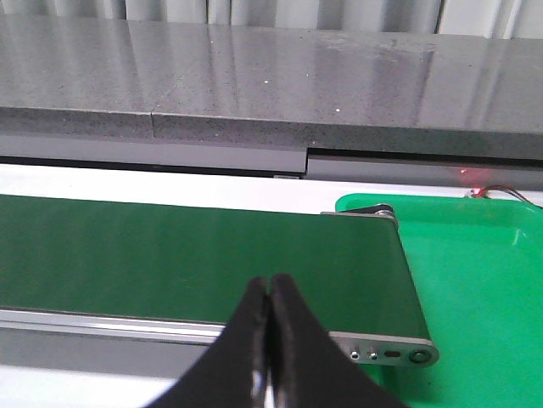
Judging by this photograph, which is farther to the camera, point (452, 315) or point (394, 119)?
point (394, 119)

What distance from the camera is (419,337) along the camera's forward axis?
1.006 feet

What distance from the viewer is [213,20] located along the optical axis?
3.541ft

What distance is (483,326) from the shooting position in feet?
1.31

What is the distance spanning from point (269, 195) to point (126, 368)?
11.79 inches

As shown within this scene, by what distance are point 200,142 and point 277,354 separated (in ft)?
1.77

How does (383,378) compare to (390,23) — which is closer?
(383,378)

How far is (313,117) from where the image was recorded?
1.948 ft

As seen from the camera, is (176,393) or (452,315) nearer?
(176,393)

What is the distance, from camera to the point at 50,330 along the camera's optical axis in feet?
1.06

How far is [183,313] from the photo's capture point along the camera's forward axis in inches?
12.67

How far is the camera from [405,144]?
58.7cm

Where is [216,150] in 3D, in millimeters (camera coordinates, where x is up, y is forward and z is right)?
(64, 619, -77)

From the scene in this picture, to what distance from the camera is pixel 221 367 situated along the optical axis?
0.07m

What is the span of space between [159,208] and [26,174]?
0.31 metres

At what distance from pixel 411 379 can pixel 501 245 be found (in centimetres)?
24.4

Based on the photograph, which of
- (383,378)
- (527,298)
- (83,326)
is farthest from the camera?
(527,298)

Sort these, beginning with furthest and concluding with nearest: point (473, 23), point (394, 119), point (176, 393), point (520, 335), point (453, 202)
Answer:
point (473, 23) → point (394, 119) → point (453, 202) → point (520, 335) → point (176, 393)

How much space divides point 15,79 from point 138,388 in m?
0.58

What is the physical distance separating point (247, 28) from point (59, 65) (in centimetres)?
48.1

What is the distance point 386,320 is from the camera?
0.32 metres

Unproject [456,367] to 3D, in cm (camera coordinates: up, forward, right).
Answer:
(-14.9, 36.2, 16.1)

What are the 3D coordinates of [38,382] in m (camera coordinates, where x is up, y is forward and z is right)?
(-0.155, 0.346, -0.189)
